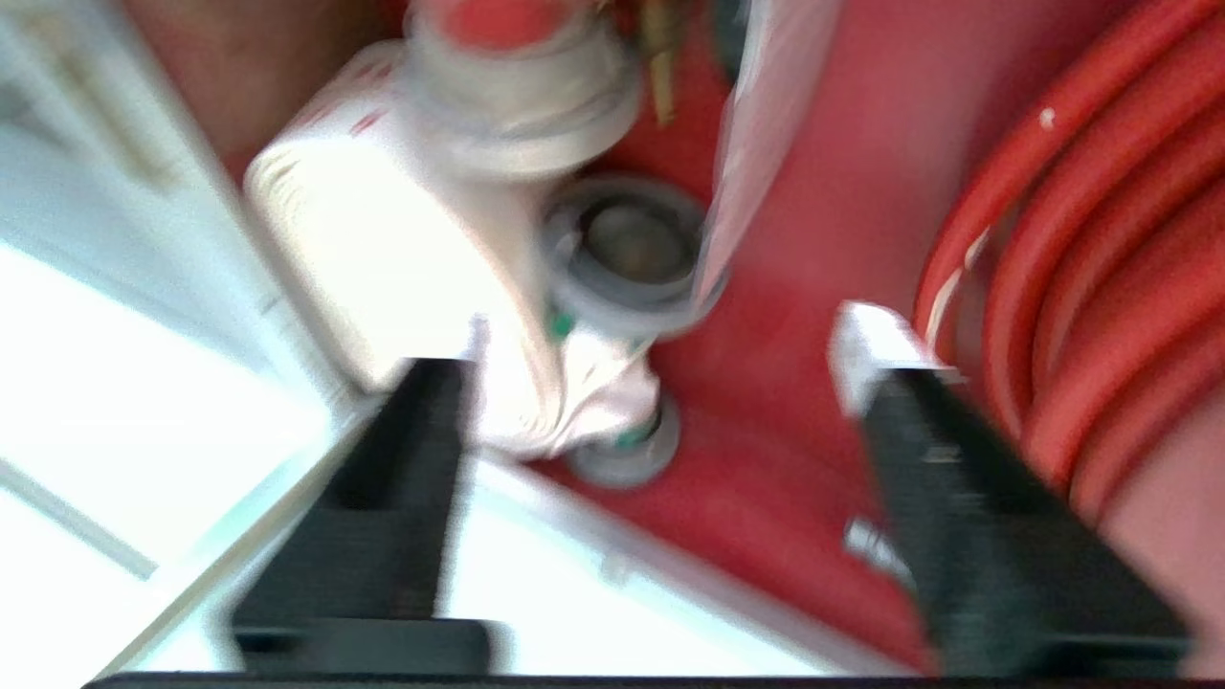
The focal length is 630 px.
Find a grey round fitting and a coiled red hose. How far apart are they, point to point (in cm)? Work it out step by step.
Grey round fitting: pixel (618, 467), depth ≈ 52.5 cm
Coiled red hose: pixel (1103, 322), depth ≈ 20.5 cm
Difference in the image plane ≈ 19.4 cm
Depth difference = 52.5 - 20.5 = 32.0 cm
Distance = √(difference in the image plane² + depth difference²) = √(19.4² + 32.0²) = 37.4 cm
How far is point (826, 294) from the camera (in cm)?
39.6
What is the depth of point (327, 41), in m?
0.368
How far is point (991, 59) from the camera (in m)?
0.258
